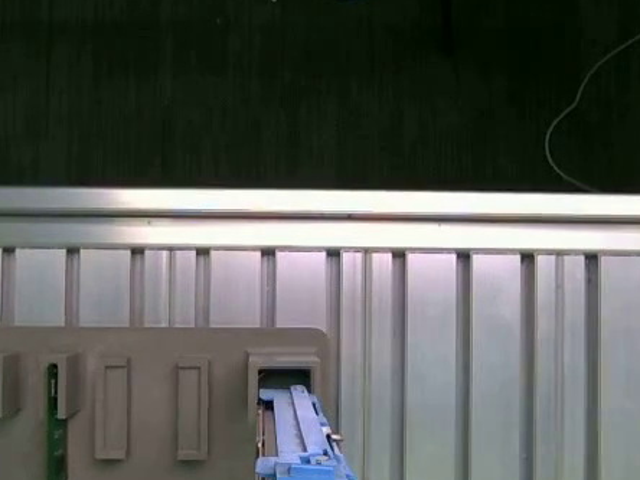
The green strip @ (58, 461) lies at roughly 30 centimeters from the camera.
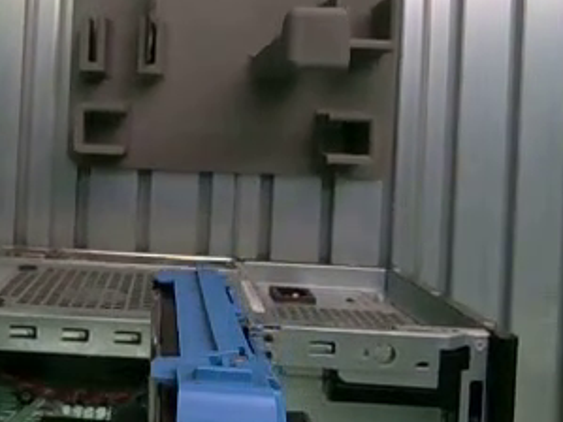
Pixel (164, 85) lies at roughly 46 centimeters from the camera.
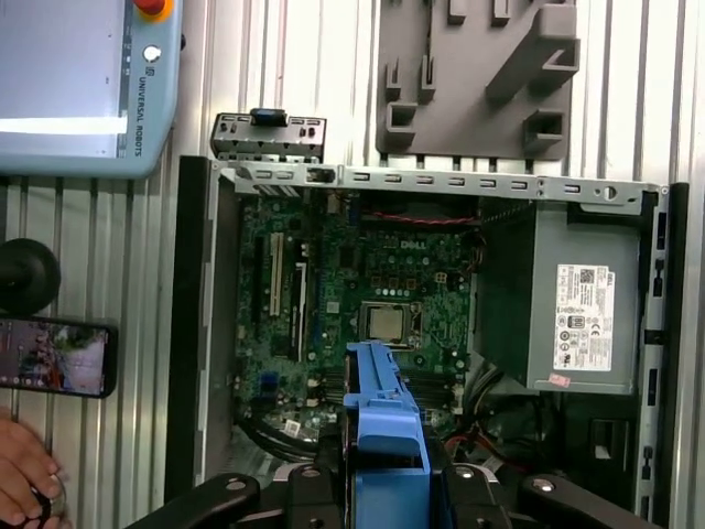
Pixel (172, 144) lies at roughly 48 centimeters from the camera.
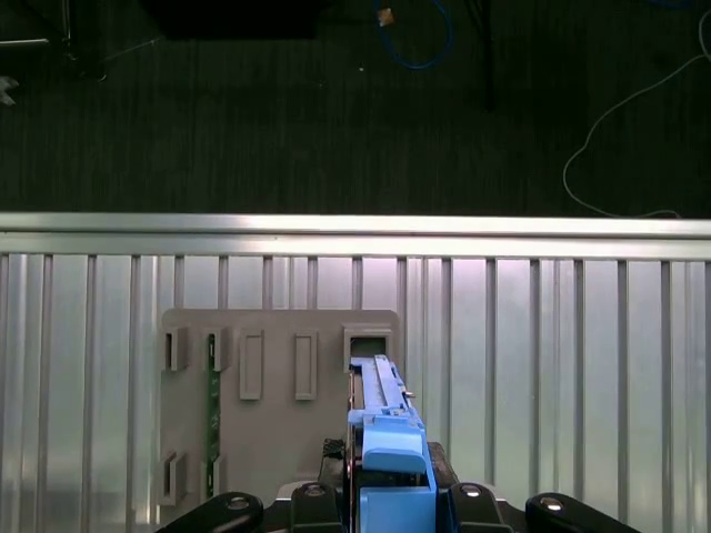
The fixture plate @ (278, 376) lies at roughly 38 centimeters from the camera.
